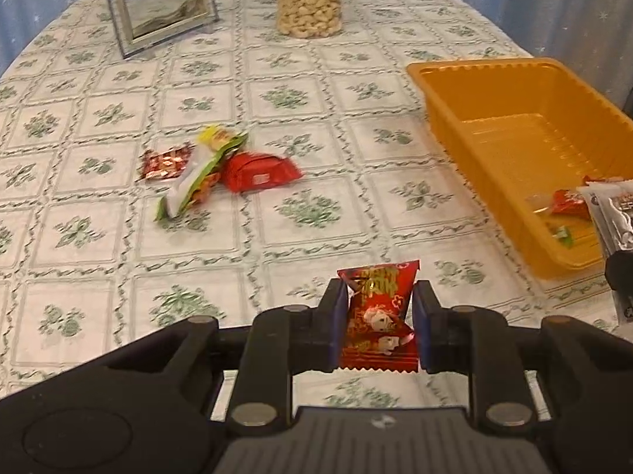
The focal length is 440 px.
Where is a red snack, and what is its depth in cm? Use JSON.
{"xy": [248, 171], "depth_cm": 34.4}
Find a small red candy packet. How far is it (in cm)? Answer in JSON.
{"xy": [379, 340], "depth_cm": 13.4}
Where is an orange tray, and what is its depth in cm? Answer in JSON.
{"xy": [521, 126], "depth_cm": 48.5}
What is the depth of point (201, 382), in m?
0.075
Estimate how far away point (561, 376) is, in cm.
7.6
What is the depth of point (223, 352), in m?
0.089
